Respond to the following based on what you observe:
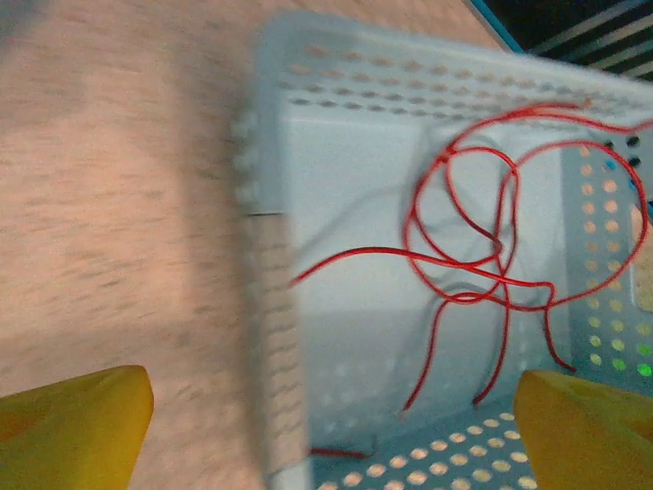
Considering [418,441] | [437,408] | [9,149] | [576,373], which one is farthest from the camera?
[576,373]

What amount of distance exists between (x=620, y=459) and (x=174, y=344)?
0.566 ft

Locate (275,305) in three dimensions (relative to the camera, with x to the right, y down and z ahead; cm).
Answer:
(-1.6, 1.9, 12.5)

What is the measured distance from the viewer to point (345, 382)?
22.6 cm

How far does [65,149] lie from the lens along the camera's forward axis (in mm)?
169

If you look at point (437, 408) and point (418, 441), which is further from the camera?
point (437, 408)

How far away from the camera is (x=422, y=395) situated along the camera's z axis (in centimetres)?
25.1

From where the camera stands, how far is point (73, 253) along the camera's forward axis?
17.0 cm

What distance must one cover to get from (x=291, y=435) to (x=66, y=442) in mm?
73

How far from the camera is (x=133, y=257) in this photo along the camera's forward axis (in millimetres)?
180

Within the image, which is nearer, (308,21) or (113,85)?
(308,21)

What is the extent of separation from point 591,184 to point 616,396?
28.6 centimetres

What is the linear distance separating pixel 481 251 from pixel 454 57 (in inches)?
5.84

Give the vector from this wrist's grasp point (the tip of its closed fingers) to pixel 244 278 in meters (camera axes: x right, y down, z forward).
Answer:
(-0.043, -0.017, 0.110)

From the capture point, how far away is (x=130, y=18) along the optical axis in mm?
180

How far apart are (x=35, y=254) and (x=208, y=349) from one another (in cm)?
8.5

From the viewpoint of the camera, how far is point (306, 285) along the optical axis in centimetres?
21.6

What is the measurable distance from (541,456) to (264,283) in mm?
83

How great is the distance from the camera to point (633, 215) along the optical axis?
0.930 feet

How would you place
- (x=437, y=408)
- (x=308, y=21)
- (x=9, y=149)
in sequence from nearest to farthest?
(x=308, y=21), (x=9, y=149), (x=437, y=408)

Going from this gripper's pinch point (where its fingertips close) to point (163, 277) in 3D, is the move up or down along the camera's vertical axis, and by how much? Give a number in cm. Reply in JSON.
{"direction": "up", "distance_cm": 1.9}

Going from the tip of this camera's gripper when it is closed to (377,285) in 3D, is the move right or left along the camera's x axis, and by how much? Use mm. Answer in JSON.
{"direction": "right", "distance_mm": 29}

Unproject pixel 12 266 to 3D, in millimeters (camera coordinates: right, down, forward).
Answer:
(-128, 9, 160)

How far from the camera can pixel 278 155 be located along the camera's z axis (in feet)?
0.42

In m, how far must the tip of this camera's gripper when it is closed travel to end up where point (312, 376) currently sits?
0.13

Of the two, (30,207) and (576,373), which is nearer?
(30,207)

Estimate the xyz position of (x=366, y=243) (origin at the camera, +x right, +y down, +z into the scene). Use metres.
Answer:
(0.024, -0.001, 0.234)
